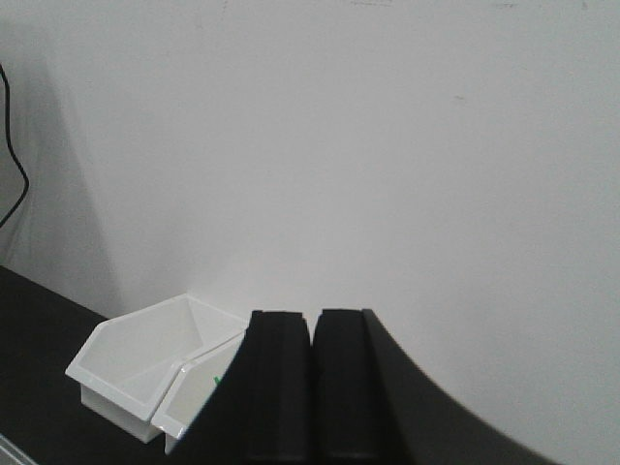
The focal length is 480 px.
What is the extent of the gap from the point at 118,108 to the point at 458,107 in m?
0.623

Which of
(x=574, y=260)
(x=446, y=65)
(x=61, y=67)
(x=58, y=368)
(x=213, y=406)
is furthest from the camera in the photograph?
(x=61, y=67)

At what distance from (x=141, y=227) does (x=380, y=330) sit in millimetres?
862

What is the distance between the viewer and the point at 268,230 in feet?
2.580

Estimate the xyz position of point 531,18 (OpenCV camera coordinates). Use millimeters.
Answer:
(272, -251, 599)

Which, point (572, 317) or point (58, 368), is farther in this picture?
point (58, 368)

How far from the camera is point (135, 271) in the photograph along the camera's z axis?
3.040 ft

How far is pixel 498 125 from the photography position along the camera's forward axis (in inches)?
24.58

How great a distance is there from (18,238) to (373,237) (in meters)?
0.828

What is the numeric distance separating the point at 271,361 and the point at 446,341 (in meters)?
0.628

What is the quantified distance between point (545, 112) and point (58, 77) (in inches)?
35.28

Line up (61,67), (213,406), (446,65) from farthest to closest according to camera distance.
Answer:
1. (61,67)
2. (446,65)
3. (213,406)

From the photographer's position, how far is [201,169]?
2.740 feet

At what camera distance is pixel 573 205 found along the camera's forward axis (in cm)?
59.5

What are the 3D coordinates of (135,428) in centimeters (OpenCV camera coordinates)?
(-24.2, 28.4, 65.6)

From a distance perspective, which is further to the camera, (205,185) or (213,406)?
(205,185)

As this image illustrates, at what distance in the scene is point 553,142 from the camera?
59.9 cm

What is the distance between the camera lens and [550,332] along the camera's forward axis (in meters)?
0.618

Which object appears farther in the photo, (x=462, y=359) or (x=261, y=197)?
(x=261, y=197)

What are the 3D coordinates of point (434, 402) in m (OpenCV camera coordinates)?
(0.021, 0.031, 0.083)

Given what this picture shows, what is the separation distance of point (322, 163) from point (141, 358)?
0.432m

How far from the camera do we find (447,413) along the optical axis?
0.080 meters

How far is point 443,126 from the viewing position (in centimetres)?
65.3
